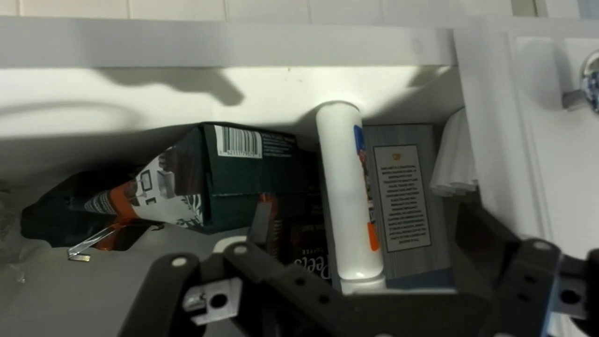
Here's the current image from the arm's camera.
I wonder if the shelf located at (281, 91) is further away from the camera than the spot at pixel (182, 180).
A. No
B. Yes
A. No
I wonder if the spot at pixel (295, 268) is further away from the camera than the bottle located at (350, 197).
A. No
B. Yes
A. No
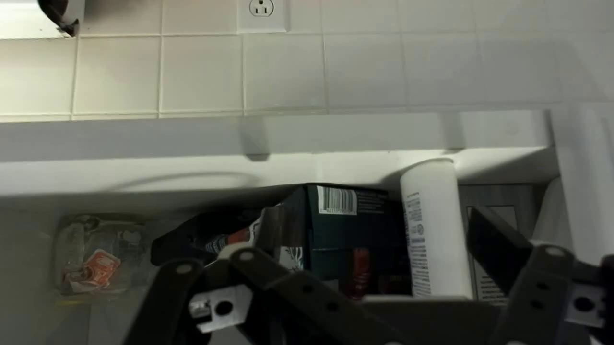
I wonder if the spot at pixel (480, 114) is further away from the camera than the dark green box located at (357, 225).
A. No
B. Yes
A. No
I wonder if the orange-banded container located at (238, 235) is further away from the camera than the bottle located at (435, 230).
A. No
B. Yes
B. Yes
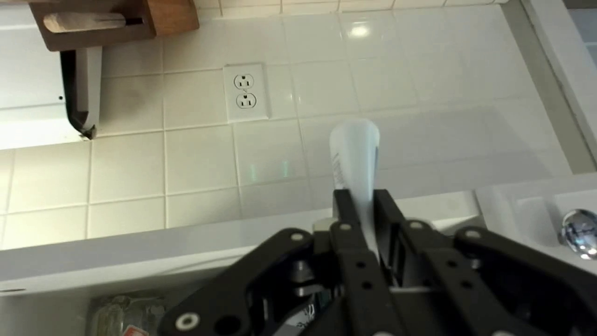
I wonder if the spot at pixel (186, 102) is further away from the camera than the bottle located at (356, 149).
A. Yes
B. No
A. Yes
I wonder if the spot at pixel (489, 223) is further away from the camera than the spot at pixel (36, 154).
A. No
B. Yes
A. No
